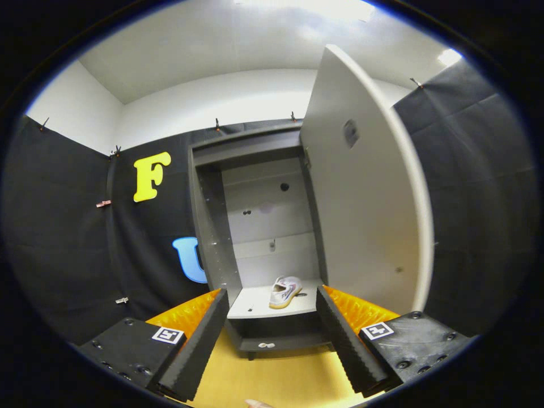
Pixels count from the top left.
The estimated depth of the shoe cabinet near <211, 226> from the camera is 55.3 centimeters.
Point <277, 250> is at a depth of 75.3 centimeters.
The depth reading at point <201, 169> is 55.8 centimeters.
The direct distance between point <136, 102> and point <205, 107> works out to 74.3 centimeters.
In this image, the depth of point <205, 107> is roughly 103.2 centimeters.
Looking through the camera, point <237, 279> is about 68.0 centimeters away.
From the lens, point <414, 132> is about 71.2 centimeters away.
